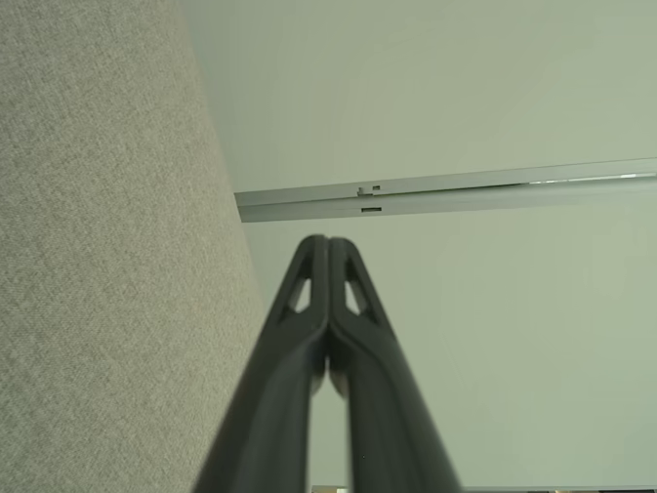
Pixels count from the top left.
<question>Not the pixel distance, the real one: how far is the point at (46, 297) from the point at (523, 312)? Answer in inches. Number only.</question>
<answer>30.7</answer>
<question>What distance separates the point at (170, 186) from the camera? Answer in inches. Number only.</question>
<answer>10.6</answer>
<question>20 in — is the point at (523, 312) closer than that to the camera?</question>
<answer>No</answer>
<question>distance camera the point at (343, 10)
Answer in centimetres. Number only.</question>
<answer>53.1</answer>
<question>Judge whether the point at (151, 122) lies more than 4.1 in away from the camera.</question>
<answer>Yes</answer>
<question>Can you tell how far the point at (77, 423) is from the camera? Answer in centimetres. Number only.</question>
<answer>18.2</answer>
